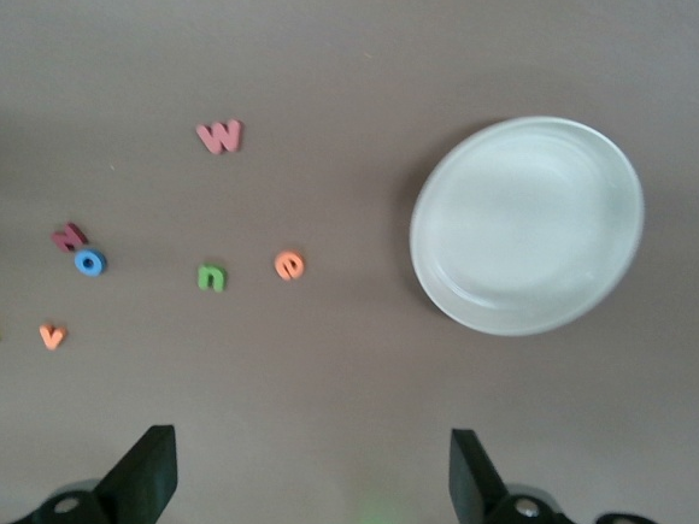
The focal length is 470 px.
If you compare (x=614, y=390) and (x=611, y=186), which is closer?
(x=611, y=186)

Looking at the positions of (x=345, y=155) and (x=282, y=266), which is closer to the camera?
(x=345, y=155)

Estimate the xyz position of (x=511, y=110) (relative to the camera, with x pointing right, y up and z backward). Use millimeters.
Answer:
(135, 126, -389)

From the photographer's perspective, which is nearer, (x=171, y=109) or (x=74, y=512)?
(x=74, y=512)

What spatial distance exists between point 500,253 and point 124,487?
381 millimetres

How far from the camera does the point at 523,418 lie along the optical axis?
0.515 metres

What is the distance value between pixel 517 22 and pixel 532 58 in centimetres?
3.0

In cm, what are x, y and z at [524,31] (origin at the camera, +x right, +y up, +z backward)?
(13.7, 18.1, -36.6)

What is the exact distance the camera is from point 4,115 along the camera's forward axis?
39.3cm

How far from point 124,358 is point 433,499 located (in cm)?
39.7

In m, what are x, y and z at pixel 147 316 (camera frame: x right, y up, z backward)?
(-0.204, -0.055, -0.468)

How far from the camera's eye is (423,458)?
1.767ft

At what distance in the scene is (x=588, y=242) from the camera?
1.398 ft

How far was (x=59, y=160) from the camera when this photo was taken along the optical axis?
40.7 cm

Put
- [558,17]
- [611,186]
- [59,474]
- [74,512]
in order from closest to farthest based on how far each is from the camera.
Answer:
[74,512] < [558,17] < [611,186] < [59,474]

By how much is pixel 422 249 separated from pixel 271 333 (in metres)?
0.176

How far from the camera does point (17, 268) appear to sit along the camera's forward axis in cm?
44.8

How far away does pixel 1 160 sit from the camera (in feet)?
1.339

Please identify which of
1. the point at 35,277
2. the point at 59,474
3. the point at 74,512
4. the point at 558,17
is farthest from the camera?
the point at 59,474

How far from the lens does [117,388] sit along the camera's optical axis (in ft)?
1.653

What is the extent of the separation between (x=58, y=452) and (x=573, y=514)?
2.068 ft

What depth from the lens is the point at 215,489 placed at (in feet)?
1.847

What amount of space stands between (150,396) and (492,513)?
0.485 metres
